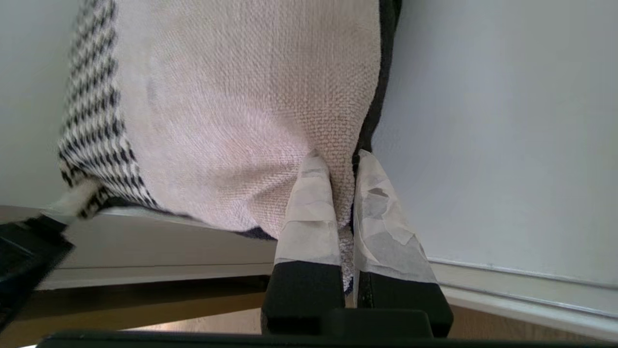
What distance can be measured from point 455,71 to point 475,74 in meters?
0.039

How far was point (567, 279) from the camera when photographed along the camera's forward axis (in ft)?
1.512

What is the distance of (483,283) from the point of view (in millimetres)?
530

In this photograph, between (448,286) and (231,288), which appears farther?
(231,288)

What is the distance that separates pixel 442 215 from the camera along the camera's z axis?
0.591m

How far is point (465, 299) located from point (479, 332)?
90mm

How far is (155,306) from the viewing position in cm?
67.6

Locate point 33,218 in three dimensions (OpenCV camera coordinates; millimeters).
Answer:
(-385, 60, 430)

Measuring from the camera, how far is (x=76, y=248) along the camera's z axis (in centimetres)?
47.7

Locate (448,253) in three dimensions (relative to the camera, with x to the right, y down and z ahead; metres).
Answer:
(0.260, 0.146, 0.574)

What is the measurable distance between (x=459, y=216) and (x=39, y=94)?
695mm

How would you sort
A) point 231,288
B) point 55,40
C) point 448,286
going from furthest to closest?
point 231,288 > point 448,286 > point 55,40

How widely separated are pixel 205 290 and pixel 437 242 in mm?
573

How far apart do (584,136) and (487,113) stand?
0.145 metres

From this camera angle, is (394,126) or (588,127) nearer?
(588,127)

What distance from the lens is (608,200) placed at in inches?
17.53

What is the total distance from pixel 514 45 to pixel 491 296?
44.6 centimetres

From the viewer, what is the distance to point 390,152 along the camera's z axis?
0.679m

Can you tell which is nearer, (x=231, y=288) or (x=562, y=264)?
(x=562, y=264)

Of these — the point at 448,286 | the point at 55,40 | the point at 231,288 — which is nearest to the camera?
the point at 55,40

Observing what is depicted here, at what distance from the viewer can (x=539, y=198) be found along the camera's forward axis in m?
0.498

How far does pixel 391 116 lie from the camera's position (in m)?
0.691

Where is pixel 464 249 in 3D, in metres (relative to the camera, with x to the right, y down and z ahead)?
(0.281, 0.134, 0.558)
